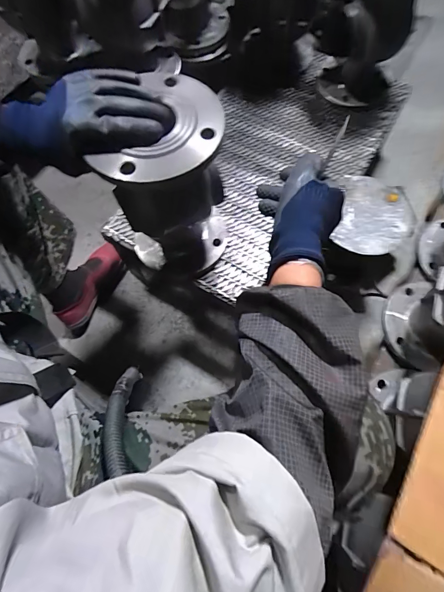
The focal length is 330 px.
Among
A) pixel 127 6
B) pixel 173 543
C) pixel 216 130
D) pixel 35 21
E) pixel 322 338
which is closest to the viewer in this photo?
pixel 173 543

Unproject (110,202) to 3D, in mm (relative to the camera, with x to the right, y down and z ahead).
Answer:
(-312, -263, 931)

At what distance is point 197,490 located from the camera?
0.577 feet

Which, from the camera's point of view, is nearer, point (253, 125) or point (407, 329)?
point (407, 329)

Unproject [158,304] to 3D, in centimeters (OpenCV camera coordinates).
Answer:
(-15.6, 2.2, 81.8)

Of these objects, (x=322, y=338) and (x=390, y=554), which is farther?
(x=390, y=554)

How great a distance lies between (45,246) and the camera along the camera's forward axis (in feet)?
2.078

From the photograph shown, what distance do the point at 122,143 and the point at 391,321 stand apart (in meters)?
0.542

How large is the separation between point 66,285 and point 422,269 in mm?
751

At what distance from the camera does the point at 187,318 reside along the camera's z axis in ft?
2.679

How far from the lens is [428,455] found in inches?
12.57

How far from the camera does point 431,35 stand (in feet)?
3.404

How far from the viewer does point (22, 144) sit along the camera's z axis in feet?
1.269

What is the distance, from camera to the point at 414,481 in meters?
0.313

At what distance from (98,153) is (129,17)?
0.348 m

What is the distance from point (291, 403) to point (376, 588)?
7.73 inches

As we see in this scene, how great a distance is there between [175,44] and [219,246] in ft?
1.524

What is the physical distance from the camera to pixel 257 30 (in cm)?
75.9

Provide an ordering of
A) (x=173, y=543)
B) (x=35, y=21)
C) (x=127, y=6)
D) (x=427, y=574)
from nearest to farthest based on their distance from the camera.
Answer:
(x=173, y=543)
(x=427, y=574)
(x=127, y=6)
(x=35, y=21)

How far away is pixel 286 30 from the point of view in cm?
68.3

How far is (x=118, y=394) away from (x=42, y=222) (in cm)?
37.8

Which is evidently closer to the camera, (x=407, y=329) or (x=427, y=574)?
(x=427, y=574)

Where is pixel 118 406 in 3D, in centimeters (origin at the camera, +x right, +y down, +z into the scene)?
(-12.3, 13.1, 40.3)
